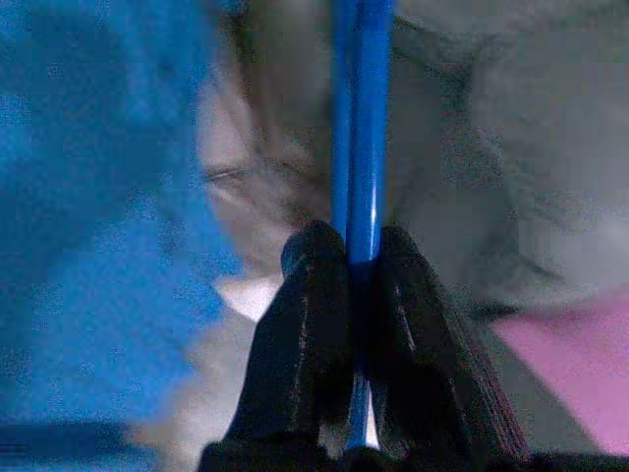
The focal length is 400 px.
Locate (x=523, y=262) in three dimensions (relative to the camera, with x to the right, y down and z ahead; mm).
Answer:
(181, 27, 345)

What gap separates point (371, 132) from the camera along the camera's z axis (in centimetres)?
7.6

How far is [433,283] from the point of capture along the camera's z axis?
72 mm

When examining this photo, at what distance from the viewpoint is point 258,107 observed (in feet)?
2.751

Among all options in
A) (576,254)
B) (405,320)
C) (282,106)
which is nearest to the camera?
(405,320)

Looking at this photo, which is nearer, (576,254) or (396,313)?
(396,313)

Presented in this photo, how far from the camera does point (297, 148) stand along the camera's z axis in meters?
0.858

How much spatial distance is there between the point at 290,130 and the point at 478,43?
516mm

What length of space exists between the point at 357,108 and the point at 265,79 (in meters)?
0.810

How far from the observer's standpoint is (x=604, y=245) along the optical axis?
11.12 inches

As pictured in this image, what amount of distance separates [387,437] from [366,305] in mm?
23

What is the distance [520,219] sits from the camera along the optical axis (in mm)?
328

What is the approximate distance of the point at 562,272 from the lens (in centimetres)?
31.7

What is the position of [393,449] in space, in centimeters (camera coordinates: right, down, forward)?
(1.3, 3.7, 6.8)

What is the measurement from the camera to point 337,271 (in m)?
0.076

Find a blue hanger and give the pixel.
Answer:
(363,119)

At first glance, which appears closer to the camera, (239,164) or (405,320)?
(405,320)

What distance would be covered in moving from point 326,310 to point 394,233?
28 mm
